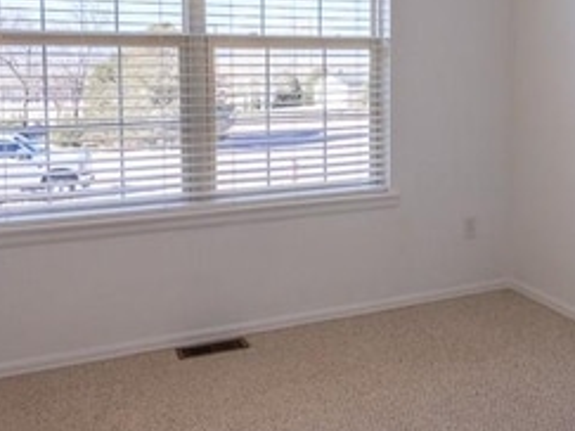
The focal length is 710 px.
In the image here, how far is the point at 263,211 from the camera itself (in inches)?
133

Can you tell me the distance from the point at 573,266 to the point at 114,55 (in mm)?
2324

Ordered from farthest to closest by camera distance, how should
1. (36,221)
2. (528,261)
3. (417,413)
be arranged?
(528,261) → (36,221) → (417,413)

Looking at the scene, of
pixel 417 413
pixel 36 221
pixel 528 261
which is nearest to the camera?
pixel 417 413

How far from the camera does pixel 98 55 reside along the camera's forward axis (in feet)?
10.1

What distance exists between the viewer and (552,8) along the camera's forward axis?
3.28m

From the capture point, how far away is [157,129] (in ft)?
10.5

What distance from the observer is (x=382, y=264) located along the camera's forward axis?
363 centimetres

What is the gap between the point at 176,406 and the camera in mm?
2797

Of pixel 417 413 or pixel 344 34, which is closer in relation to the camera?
pixel 417 413

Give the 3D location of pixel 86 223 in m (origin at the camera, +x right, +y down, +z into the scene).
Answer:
(-0.80, 0.01, 3.15)

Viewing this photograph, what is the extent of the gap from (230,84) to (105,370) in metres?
1.29

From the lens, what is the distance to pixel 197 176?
3.29 meters

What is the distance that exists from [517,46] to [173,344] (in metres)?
2.23

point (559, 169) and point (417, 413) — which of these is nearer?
point (417, 413)

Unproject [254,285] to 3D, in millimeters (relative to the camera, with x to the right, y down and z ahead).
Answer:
(-131, 304, 3437)

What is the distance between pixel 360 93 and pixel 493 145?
0.81 m

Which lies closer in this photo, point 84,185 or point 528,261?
point 84,185

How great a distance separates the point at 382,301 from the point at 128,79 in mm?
1622

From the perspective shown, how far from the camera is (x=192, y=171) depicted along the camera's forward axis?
3287mm

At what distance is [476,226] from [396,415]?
1.46 metres

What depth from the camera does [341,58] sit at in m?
3.42

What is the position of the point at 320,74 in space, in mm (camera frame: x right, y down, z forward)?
(167, -686, 3406)
